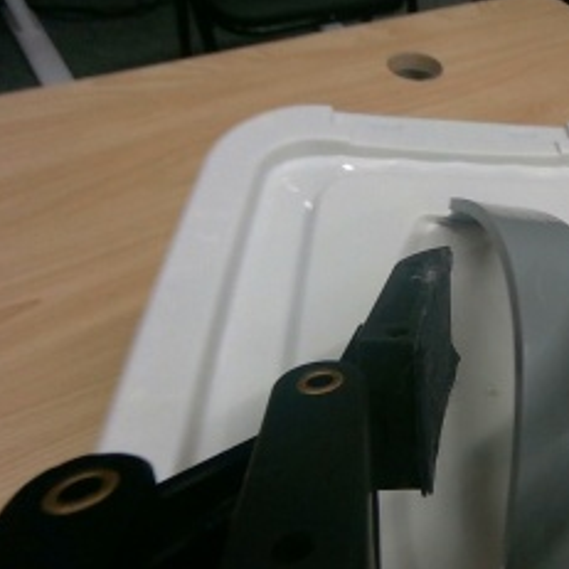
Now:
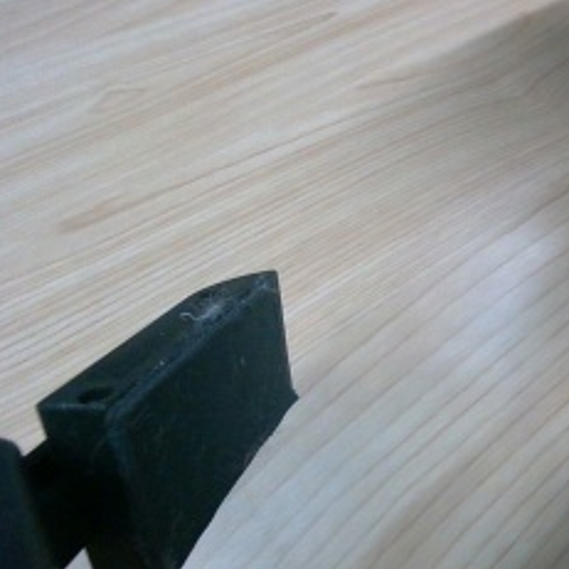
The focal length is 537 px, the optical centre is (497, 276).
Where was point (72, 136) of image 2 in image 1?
[157, 268]
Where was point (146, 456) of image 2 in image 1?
on the gripper
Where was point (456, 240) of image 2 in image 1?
hidden
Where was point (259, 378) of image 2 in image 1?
on the gripper
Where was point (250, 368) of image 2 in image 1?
on the gripper
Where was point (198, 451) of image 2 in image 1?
on the gripper
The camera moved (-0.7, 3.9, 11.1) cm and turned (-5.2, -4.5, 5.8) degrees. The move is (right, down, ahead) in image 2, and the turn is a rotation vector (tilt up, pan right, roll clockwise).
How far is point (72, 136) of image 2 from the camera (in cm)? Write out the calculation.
Match in image 1: (157, 268)
Lens distortion: small
Without the rotation = (157, 268) rotated by (5.2, 4.5, -5.8) degrees = (211, 252)
Parallax in x = 211 - 72 = 139 px
Pixels from centre = 211 - 497 = -286 px
Depth = (focal length · move right - pixels from centre · move ahead) / parallax = (537 · (-0.7) - (-286) · 11.1) / 139 = (-375.9 - (-3174.6)) / 139 = 2798.7 / 139 = 20.1 cm
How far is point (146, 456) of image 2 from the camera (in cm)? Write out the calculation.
Match in image 1: it moves with the camera, so can't triangulate
Estimated depth ≈ 5.9 cm
